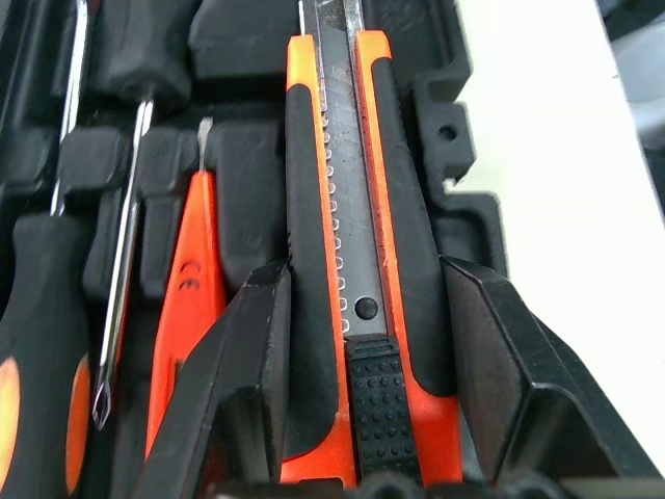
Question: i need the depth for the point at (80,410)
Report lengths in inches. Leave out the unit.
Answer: 4.0

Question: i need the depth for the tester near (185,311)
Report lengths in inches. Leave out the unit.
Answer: 3.9

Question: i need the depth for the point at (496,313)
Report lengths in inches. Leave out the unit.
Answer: 2.8

